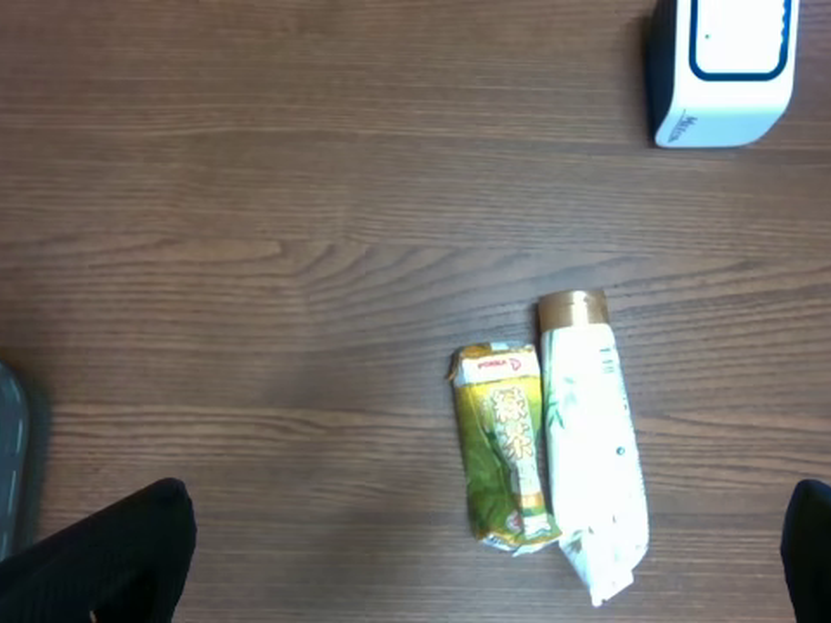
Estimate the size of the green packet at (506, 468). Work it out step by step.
Real span ≈ 13.6 cm
Opposite edges: (491, 342), (517, 552)
Span in pixels = √((517 − 491)² + (552 − 342)²) = 212 px
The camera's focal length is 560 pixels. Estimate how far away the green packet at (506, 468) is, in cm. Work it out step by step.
Depth = focal length × real span ÷ span in pixels = 560 × 13.6 ÷ 212 = 35.9 cm
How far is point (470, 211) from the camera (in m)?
0.431
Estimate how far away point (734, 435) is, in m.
0.421
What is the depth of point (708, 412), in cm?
42.2
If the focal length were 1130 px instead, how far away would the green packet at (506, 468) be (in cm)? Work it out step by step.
Depth = focal length × real span ÷ span in pixels = 1130 × 13.6 ÷ 212 = 72.5 cm
